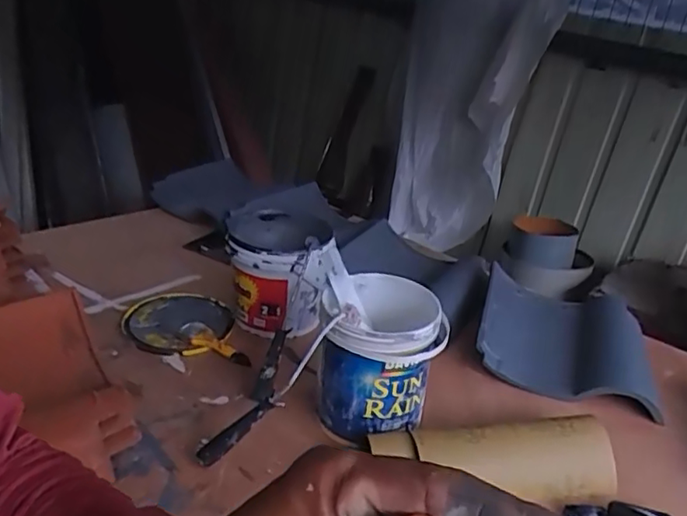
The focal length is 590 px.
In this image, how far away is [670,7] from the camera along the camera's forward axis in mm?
1825

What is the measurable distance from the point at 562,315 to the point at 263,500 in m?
0.98

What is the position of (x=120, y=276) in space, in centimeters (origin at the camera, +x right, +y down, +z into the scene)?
(-51.9, 4.2, 136.7)

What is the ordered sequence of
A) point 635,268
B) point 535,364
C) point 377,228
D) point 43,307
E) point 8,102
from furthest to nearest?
point 8,102 > point 635,268 > point 377,228 > point 535,364 > point 43,307

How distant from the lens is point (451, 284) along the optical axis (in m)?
1.26

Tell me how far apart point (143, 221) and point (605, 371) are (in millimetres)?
1103

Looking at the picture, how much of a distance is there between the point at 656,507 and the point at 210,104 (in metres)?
2.15

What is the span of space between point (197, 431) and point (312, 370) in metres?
0.21

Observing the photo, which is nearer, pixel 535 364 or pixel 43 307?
pixel 43 307

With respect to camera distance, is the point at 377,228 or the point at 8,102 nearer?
the point at 377,228

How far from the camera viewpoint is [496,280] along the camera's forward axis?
112.3 centimetres

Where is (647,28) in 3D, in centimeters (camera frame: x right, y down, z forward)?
(92.0, -69.4, 178.0)

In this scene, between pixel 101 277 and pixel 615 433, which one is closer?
pixel 615 433

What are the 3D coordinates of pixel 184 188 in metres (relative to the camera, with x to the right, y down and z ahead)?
(-0.413, -0.181, 1.529)

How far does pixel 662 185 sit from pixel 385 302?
55.82 inches

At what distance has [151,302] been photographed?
111.4cm

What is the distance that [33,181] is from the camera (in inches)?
87.26

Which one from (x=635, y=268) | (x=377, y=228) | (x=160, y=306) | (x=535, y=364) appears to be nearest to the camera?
(x=535, y=364)

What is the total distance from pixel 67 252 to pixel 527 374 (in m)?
1.13

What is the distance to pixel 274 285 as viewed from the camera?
1.01m

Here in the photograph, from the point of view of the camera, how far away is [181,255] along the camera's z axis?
1.34 m

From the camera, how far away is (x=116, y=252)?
1.41 meters

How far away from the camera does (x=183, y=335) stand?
3.347ft
